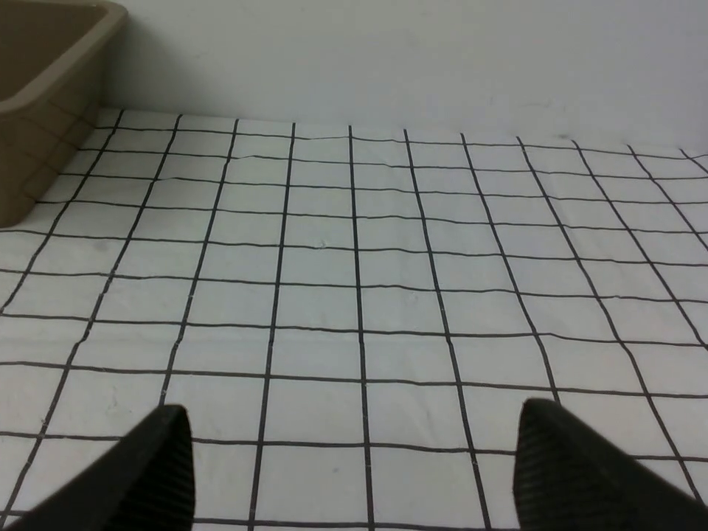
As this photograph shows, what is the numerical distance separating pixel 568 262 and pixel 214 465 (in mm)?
256

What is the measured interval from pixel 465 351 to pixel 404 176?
0.635 ft

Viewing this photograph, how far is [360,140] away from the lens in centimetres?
55.4

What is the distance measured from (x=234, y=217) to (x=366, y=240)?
9.2 centimetres

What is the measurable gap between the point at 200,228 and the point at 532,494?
354 millimetres

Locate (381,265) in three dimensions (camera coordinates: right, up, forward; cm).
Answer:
(1.7, 0.0, 41.2)

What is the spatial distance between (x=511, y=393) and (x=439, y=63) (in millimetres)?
312

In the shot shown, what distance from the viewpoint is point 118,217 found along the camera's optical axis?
43.8 centimetres

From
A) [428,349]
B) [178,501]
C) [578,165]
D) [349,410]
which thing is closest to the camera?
[178,501]

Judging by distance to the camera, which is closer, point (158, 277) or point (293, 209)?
point (158, 277)

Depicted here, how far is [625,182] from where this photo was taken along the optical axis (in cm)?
52.0

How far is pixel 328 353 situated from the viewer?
13.54 inches

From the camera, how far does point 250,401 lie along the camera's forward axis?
0.314 m

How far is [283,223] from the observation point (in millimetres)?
445

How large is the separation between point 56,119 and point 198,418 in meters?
0.255

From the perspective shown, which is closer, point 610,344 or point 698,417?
point 698,417

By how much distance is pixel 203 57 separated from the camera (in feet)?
1.795

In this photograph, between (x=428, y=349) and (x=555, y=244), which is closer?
(x=428, y=349)

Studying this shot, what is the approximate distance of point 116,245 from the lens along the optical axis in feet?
1.353

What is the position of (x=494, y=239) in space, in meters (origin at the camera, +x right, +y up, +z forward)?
(0.092, 0.017, 0.444)

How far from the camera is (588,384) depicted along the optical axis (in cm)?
33.7

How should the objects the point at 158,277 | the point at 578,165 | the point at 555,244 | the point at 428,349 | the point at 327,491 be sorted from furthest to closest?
the point at 578,165 → the point at 555,244 → the point at 158,277 → the point at 428,349 → the point at 327,491

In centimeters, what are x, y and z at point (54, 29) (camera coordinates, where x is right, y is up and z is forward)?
(-23.1, 18.2, 51.6)
